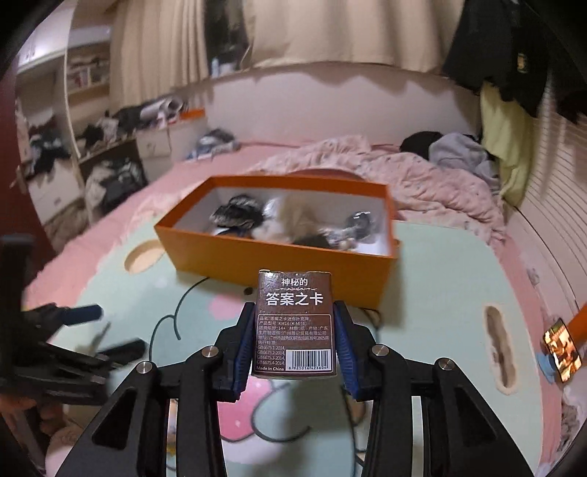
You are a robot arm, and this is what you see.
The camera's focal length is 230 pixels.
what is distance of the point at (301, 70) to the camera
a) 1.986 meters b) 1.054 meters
b)

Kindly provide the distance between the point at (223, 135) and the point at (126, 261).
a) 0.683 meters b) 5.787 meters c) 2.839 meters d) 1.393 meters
d)

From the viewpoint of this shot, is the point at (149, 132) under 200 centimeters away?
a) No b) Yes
b)

